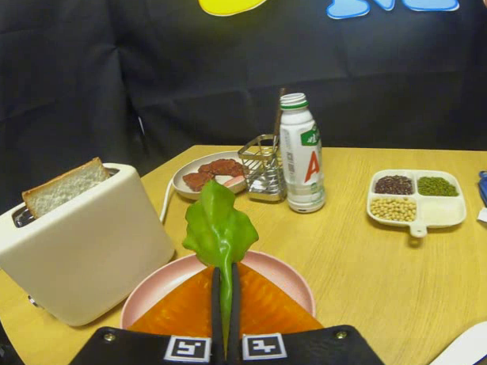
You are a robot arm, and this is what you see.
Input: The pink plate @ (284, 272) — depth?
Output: 25 cm.
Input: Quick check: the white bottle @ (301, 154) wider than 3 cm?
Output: Yes.
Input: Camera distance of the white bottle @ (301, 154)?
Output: 35 cm.
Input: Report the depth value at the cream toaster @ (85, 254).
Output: 23 cm.
